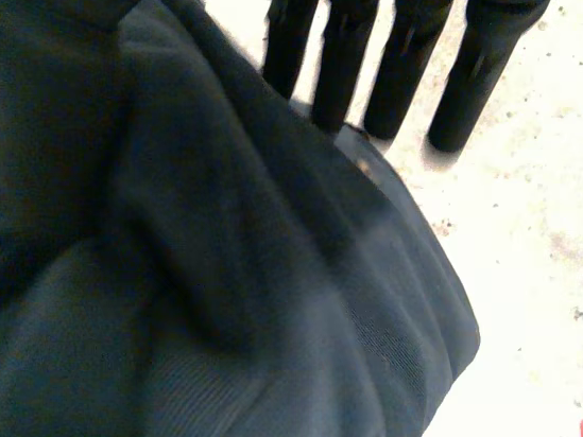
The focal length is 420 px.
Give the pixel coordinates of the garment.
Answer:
(268,313)

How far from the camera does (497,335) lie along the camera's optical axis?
23.26 inches

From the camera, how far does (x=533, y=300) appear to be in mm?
574

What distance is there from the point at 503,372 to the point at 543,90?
388 mm

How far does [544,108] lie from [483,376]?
1.231 feet

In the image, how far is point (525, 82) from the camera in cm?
56.8

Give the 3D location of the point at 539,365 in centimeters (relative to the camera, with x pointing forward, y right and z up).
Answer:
(57.5, 33.9, -20.1)

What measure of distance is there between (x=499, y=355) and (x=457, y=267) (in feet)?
0.436

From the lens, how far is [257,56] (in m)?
0.701

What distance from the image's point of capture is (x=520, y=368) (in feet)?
1.893

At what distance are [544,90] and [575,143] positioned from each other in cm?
8.1

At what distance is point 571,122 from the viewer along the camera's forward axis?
1.809ft

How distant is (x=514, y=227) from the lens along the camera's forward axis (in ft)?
1.899

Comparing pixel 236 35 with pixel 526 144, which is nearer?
pixel 526 144

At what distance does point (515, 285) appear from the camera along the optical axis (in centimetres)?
58.1

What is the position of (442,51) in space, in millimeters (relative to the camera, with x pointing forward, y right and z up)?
(601, 217, 241)

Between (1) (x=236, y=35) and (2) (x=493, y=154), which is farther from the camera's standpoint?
(1) (x=236, y=35)
